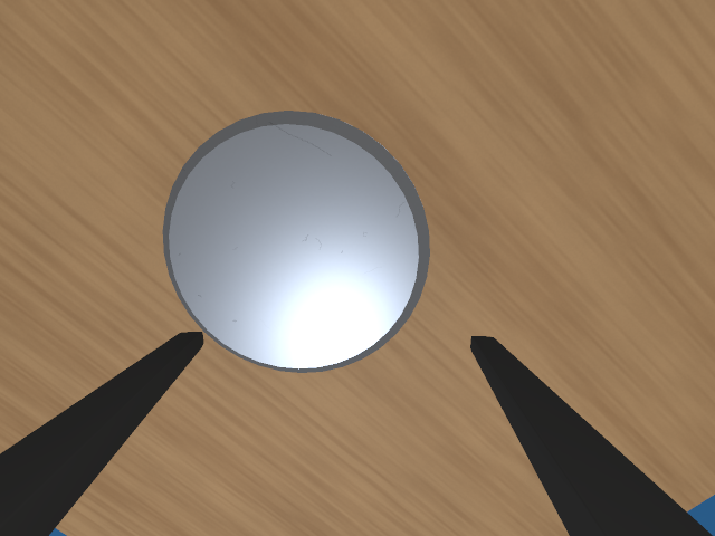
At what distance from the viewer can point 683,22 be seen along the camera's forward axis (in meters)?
0.127

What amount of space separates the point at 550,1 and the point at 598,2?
16mm

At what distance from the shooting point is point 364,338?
0.124 m

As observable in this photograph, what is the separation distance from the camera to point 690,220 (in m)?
0.144

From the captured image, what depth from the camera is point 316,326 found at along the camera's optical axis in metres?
0.123

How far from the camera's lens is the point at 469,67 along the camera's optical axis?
0.435ft

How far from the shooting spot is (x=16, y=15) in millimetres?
133

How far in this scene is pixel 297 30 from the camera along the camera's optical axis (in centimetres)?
13.1

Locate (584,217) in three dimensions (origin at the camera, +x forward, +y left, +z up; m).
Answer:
(0.145, -0.087, 0.019)

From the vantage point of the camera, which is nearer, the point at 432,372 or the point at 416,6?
the point at 416,6

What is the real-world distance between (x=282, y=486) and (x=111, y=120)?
175 mm

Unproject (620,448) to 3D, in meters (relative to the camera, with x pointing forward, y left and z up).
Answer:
(0.172, -0.119, -0.082)

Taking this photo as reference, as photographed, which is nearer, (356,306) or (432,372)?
(356,306)

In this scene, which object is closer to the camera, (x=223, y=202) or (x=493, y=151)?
(x=223, y=202)

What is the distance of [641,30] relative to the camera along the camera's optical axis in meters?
0.128

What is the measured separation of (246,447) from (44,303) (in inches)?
4.26

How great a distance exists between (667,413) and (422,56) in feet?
0.595
